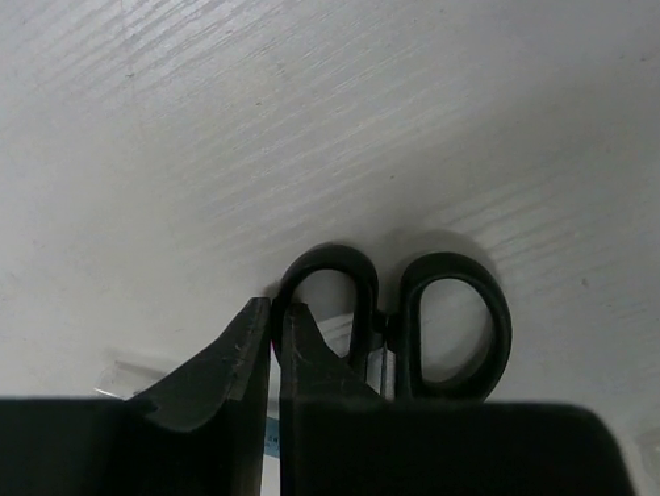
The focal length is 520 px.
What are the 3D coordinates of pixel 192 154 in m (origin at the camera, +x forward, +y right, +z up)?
(0.129, -0.035, 0.024)

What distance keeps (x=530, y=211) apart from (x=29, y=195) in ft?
0.439

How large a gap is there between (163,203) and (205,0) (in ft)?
0.171

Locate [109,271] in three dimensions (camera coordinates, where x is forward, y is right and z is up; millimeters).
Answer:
(149, -66, -7)

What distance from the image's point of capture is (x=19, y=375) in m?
0.175

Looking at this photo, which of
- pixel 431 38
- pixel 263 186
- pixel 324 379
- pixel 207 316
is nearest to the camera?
pixel 324 379

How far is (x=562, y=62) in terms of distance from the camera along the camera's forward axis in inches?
4.30

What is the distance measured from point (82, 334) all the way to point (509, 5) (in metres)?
0.151

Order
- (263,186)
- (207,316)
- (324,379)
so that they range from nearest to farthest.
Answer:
(324,379), (263,186), (207,316)

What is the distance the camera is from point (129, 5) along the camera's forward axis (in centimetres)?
11.4

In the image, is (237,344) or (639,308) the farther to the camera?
(639,308)

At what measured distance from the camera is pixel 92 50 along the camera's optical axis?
4.72 inches

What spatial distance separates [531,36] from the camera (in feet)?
0.353

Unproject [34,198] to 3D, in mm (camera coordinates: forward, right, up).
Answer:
(141, -84, 14)

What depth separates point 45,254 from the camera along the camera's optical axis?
149 mm

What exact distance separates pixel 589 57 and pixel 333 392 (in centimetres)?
8.5

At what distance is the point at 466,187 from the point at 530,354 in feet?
0.170

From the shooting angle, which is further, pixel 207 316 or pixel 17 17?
pixel 207 316

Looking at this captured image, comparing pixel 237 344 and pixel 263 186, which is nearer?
pixel 237 344

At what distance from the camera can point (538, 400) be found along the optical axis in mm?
149

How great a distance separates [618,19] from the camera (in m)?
0.104

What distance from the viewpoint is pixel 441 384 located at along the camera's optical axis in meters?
0.147
